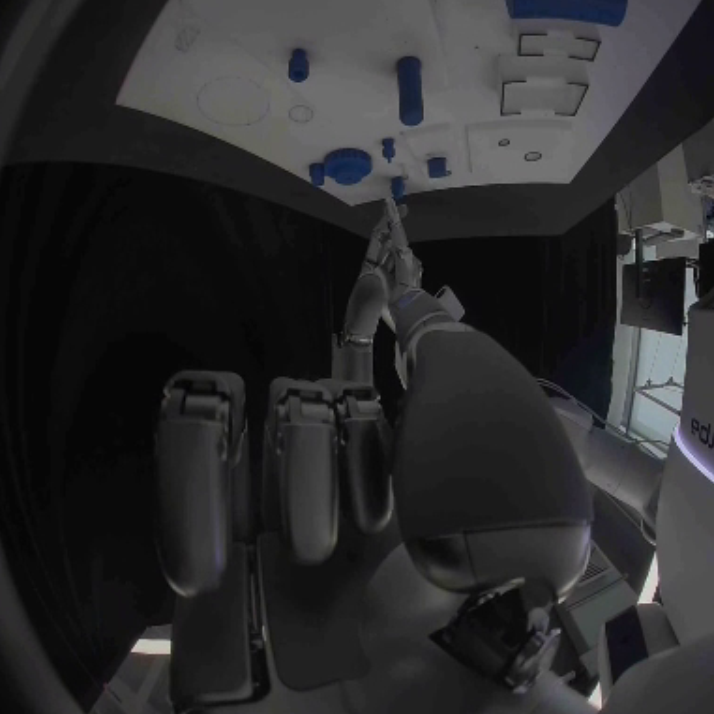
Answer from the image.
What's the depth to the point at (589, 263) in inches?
35.8 in.

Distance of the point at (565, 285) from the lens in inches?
38.2 in.

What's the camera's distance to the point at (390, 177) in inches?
12.8 in.

